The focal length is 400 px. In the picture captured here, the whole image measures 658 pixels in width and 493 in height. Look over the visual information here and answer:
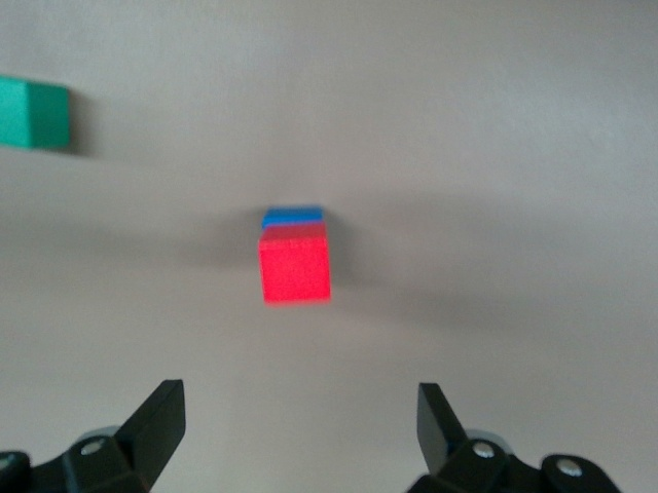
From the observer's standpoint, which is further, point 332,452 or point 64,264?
point 332,452

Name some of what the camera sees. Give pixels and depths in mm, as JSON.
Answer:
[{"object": "red cube", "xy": [294, 264], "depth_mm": 286}]

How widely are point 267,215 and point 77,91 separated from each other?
0.188 meters

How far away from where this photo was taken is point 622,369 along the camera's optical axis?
1.409 feet

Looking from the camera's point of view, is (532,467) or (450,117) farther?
(450,117)

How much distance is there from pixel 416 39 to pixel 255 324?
0.297m

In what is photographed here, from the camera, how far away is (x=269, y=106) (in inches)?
13.27

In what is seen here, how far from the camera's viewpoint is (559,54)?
13.08 inches

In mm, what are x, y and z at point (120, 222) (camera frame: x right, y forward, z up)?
(-193, 362, 24)

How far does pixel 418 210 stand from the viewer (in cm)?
36.9

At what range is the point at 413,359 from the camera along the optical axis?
0.416 m

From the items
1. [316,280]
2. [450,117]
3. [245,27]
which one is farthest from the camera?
[450,117]

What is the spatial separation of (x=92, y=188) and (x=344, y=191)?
22.6 centimetres

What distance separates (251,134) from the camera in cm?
34.3

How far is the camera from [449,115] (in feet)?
1.129

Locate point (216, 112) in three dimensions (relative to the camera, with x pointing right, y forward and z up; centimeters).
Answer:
(-9.8, 33.7, 11.6)

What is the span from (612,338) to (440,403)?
391mm

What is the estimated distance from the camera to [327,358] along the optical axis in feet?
1.353
